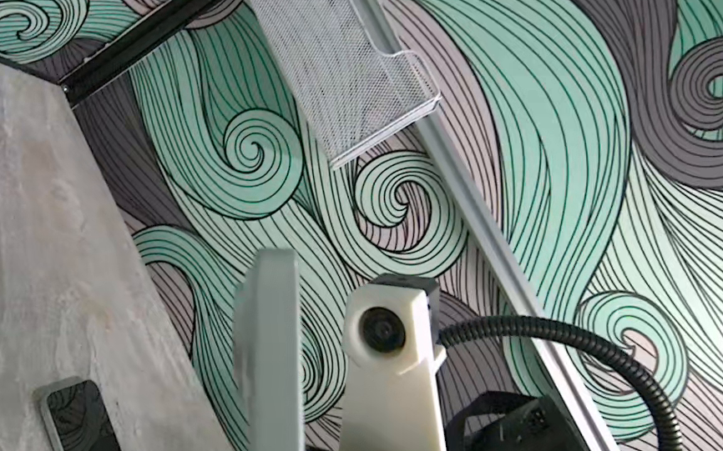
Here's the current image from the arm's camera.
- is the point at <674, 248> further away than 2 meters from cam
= no
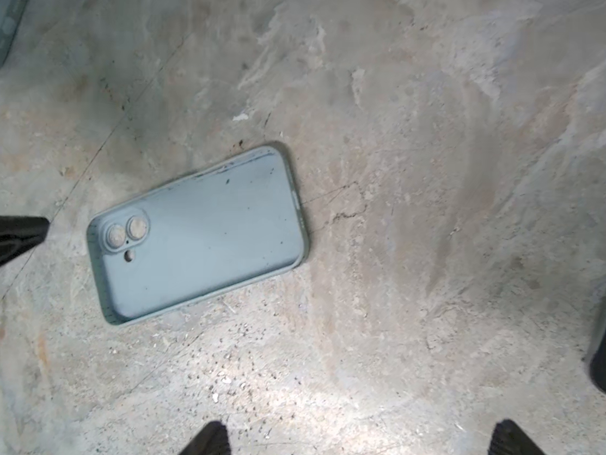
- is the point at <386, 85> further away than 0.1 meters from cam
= yes
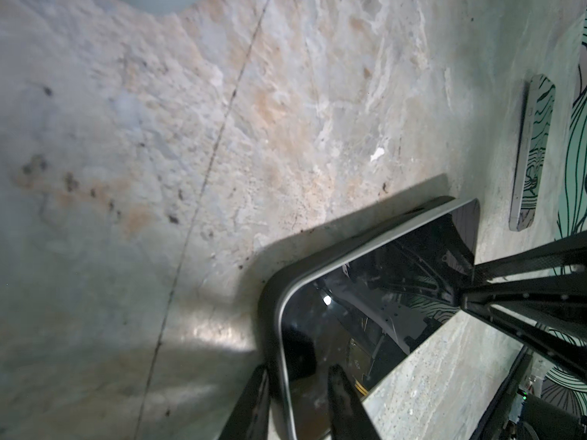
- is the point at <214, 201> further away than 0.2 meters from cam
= no
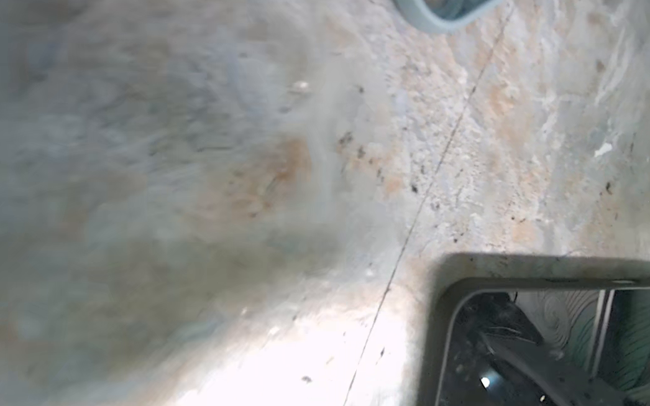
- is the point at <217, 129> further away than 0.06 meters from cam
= yes
